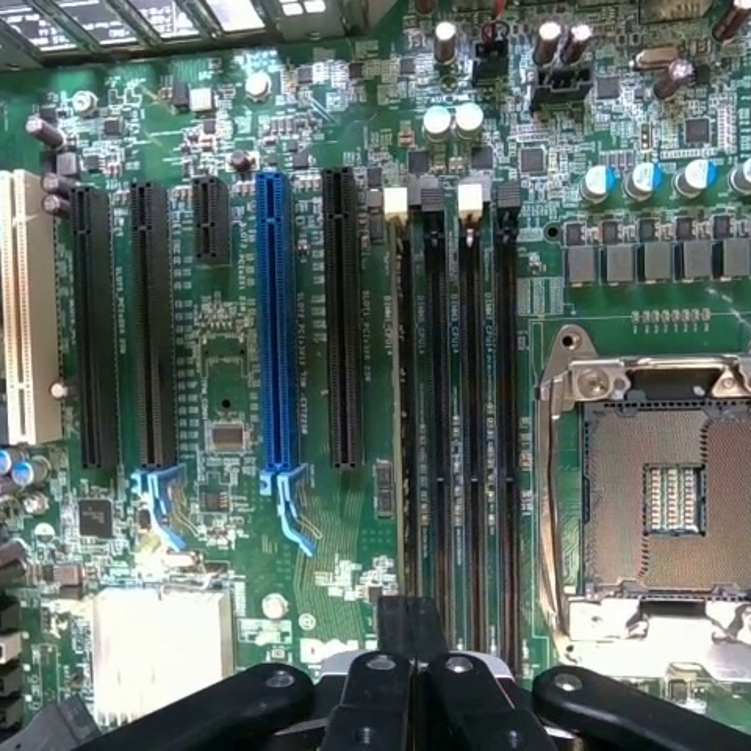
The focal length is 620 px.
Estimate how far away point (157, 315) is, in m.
0.196
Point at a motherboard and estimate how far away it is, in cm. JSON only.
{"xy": [329, 94], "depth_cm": 19.0}
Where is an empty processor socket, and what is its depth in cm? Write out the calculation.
Location: (675, 493)
Edge pixels: (676, 401), (676, 595)
Size in the image = 595 - 401 = 194 px
Physical size: about 5.7 cm
Distance from the camera = focal length * physical size / size in the image = 620 * 5.7 / 194 = 18.2 cm
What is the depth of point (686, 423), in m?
0.177
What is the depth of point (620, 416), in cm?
18.0
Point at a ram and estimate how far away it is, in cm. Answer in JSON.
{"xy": [406, 407], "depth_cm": 18.9}
